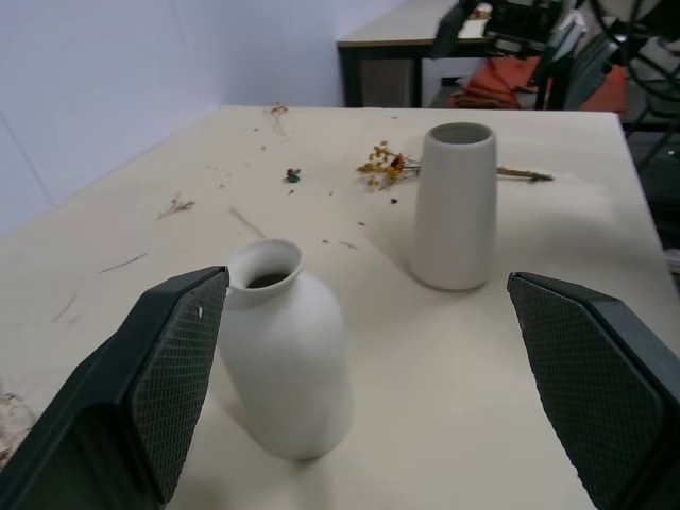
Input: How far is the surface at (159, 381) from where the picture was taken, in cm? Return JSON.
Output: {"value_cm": 7}
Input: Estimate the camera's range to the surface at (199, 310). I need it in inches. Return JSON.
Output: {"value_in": 3}
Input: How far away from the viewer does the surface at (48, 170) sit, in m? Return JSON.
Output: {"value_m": 0.60}
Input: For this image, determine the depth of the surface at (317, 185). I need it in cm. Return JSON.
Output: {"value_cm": 60}
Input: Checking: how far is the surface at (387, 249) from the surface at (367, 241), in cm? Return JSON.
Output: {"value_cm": 3}
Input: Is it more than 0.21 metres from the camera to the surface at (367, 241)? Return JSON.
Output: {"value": true}
